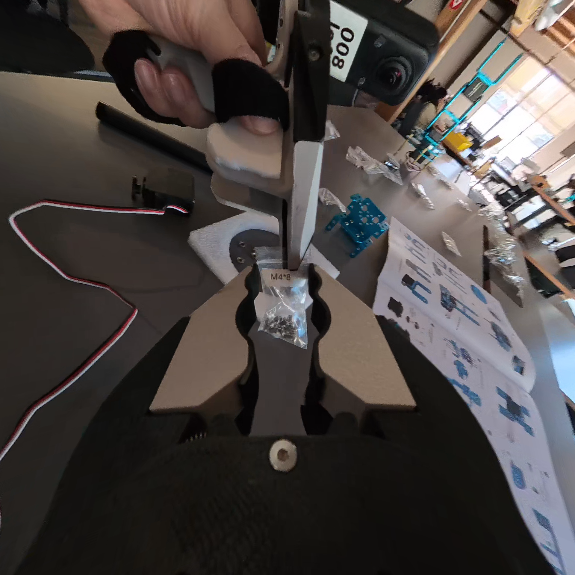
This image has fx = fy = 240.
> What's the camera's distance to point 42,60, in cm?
109.3 cm or so.
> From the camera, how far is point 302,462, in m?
Point 302,462 sits about 0.049 m away.
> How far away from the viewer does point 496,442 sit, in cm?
It's about 26.7 cm away.
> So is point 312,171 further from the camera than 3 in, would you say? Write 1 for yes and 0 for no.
1
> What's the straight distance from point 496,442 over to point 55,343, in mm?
411 mm
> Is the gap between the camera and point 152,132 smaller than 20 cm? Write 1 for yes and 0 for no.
0
